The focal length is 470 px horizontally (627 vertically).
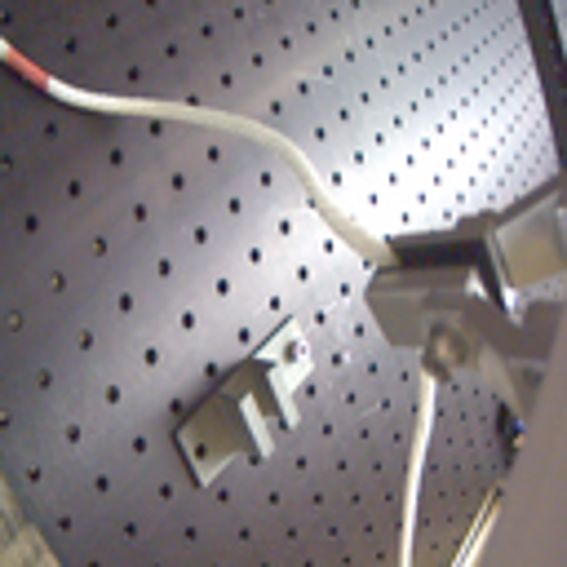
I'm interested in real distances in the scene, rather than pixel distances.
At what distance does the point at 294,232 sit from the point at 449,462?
219mm

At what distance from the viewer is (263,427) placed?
0.234 metres

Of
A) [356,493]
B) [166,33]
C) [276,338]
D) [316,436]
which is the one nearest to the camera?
[166,33]

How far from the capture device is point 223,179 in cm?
25.4

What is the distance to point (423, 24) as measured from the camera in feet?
1.188

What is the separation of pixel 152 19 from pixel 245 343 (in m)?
0.145

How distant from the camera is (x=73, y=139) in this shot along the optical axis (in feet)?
0.672

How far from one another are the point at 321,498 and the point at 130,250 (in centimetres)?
17.2

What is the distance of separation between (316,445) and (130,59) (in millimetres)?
205

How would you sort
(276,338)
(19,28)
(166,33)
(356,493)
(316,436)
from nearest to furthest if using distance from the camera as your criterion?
(19,28)
(166,33)
(276,338)
(316,436)
(356,493)

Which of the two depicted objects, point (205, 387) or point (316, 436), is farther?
point (316, 436)

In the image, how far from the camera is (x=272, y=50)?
0.895 ft

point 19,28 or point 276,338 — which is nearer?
point 19,28

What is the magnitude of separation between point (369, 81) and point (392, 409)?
181mm

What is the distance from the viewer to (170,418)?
0.235m

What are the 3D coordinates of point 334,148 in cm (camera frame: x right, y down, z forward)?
(3.1, -6.9, 30.1)

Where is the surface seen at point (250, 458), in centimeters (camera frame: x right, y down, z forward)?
(-2.2, 7.7, 27.2)

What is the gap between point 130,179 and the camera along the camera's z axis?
22.3 cm

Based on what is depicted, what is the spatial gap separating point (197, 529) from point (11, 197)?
163 mm

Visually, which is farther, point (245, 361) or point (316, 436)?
point (316, 436)

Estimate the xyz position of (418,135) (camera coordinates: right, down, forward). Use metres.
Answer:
(0.104, -0.091, 0.354)

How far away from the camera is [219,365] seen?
25.2cm

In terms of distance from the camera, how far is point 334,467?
0.988 feet
